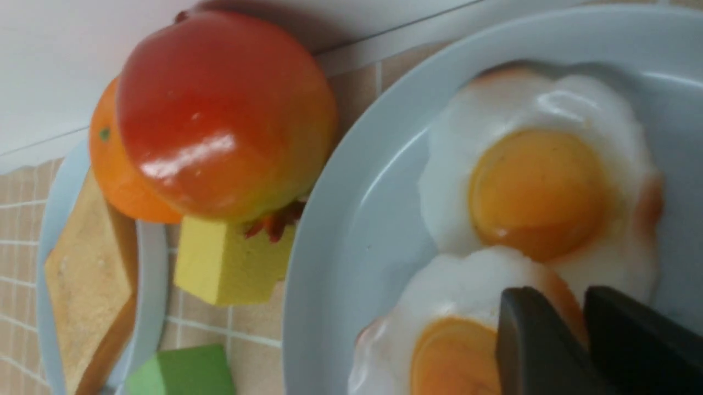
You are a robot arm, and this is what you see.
Prompt: What depth does the camera see point 340,96 at? Answer in a sentence.
Response: Its depth is about 21.1cm.

Prompt: Distance of point 576,111 from the lens? Tell me briefly.
Response: Roughly 13.1cm from the viewpoint.

Prompt: How much further from the camera does point 168,318 appear to be than point 261,198? Answer in a sentence.
Response: It's 11.9cm deeper.

Prompt: From the camera, how far is point 591,325? Tell me briefly.
Response: Approximately 10.6cm.

